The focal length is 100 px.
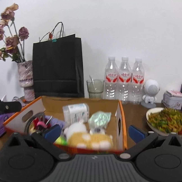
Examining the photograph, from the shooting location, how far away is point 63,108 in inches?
12.83

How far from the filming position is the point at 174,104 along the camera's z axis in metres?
0.40

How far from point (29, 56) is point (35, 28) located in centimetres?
19.3

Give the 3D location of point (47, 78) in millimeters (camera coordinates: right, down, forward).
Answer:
(-212, -62, 477)

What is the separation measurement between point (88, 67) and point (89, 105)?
232mm

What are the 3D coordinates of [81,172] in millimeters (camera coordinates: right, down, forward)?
(-5, 39, 39)

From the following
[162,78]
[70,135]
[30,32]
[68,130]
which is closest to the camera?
[70,135]

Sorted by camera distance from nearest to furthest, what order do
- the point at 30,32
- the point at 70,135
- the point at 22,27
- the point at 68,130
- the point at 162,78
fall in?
the point at 70,135
the point at 68,130
the point at 22,27
the point at 162,78
the point at 30,32

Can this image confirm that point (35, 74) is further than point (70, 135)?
Yes

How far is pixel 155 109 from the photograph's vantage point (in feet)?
1.18

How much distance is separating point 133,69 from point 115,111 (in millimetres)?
223

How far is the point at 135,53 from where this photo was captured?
0.46m

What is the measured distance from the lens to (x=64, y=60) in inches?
17.12

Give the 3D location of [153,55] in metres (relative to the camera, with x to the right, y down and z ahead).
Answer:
(0.315, -0.188, 0.440)

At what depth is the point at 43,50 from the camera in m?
0.45

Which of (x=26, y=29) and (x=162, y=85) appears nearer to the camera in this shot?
(x=26, y=29)

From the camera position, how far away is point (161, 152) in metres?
0.05

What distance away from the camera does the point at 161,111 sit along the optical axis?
0.32 m

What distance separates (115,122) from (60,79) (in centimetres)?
30.4

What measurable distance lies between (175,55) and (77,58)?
0.51 metres

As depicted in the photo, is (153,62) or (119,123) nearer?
(119,123)

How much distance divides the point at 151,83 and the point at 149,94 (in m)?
0.06

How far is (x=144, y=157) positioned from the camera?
46mm
